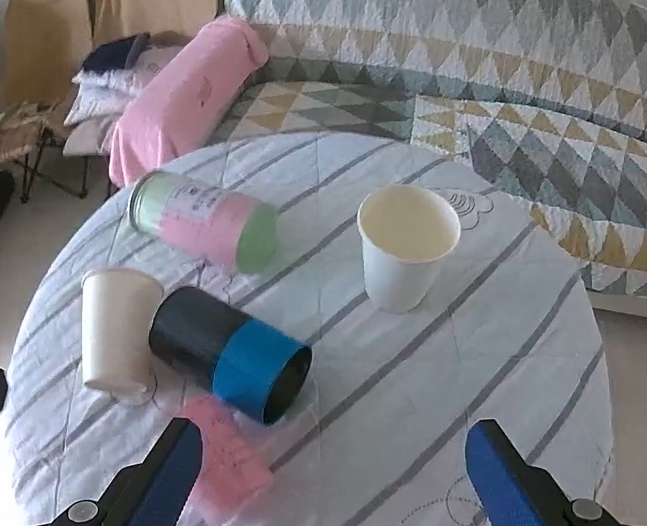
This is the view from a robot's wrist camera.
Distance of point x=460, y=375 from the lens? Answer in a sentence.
Seen from the camera, point x=460, y=375 lies at a depth of 12.1 in.
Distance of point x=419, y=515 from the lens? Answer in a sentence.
Seen from the camera, point x=419, y=515 lies at a depth of 9.6 in.
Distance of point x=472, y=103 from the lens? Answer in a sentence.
Seen from the camera, point x=472, y=103 lies at a depth of 45.5 in.
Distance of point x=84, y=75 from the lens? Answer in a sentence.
Seen from the camera, point x=84, y=75 lies at a depth of 45.7 in.
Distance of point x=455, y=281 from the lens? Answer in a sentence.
Seen from the camera, point x=455, y=281 lies at a depth of 14.2 in.
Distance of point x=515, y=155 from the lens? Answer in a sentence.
Seen from the camera, point x=515, y=155 lies at a depth of 39.1 in.
